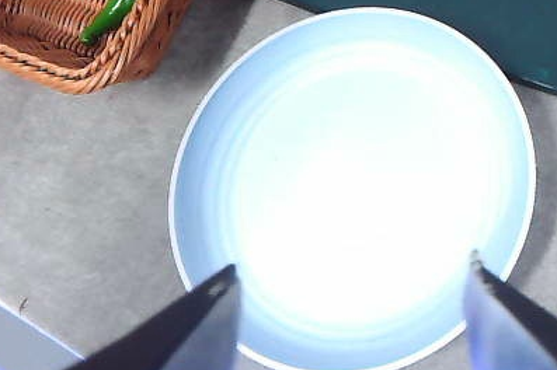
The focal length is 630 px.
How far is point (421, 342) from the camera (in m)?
0.30
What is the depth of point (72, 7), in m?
0.45
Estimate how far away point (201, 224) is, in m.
0.36
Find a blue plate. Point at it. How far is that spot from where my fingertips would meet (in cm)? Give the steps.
Where the fingertips would meet: at (352, 281), depth ≈ 13.4 cm
Blue plate: at (209, 161), depth ≈ 37.7 cm
Ahead = object depth - fingertip depth = 37.7 - 13.4 = 24.3 cm
Right of the fingertips ≈ -8.6 cm
Down from the fingertips ≈ -2.4 cm
Total distance = √(ahead² + right² + down²) = √(24.3² + (-8.6)² + (-2.4)²) = 25.9 cm
